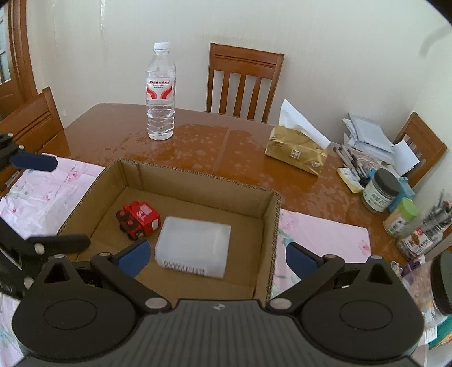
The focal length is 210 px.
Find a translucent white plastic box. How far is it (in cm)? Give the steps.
Position in the image: (193, 246)
Opposite edges: (157, 240), (228, 252)
Size in pixels = sqrt((228 - 157)**2 + (252 - 240)**2) = 72 px
True size ~ 8.3 cm
Distance = focal length * true size / size in pixels = 210 * 8.3 / 72 = 24.2 cm
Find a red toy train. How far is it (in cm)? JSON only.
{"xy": [139, 218], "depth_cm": 26.4}
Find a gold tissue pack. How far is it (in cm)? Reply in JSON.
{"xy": [296, 155], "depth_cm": 41.9}
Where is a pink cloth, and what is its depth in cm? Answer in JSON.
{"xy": [45, 192], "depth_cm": 32.0}
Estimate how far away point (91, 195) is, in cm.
25.5
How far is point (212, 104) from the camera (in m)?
1.144
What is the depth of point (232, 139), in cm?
48.9
